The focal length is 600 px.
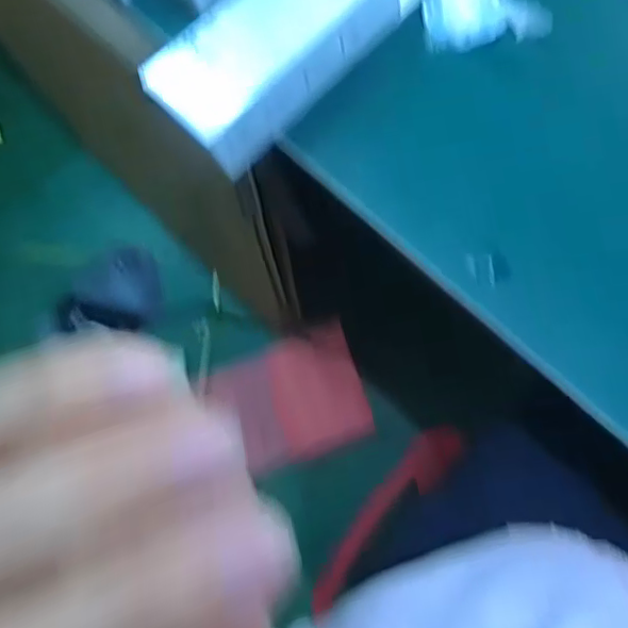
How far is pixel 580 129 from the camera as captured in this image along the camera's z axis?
21.30 inches

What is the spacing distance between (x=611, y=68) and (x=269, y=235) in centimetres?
70.1

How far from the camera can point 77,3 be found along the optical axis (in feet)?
1.673

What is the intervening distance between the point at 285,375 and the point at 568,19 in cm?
78.0

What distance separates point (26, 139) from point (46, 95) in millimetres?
104

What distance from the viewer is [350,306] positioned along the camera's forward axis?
3.682 feet

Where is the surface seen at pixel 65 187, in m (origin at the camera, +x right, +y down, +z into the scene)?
(-0.537, -0.295, 1.331)

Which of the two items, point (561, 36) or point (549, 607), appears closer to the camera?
point (549, 607)

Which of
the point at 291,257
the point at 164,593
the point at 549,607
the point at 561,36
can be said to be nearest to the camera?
the point at 164,593

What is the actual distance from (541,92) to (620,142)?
91mm

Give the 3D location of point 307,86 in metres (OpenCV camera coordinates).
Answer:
(-0.004, -0.179, 0.435)

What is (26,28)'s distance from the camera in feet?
3.765

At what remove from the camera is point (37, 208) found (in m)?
1.324

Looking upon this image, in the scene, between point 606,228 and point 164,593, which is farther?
point 606,228

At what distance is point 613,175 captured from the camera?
53.5 cm

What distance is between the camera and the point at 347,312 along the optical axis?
1.125 meters

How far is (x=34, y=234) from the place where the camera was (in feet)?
4.396

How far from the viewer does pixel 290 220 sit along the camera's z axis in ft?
3.586

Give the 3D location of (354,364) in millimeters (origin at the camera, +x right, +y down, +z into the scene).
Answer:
(82, 73, 1128)

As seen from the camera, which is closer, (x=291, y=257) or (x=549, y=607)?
(x=549, y=607)

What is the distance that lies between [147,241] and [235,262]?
24.9cm

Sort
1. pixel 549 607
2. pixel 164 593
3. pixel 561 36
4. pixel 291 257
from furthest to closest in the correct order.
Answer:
1. pixel 291 257
2. pixel 561 36
3. pixel 549 607
4. pixel 164 593

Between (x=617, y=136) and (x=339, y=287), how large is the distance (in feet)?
2.135
